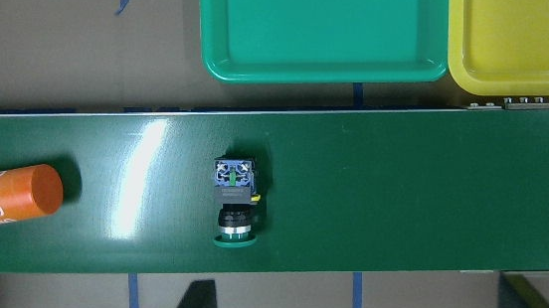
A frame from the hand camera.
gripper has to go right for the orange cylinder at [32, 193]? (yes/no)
no

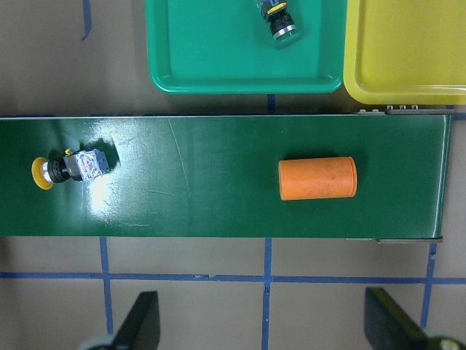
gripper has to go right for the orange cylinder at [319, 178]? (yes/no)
yes

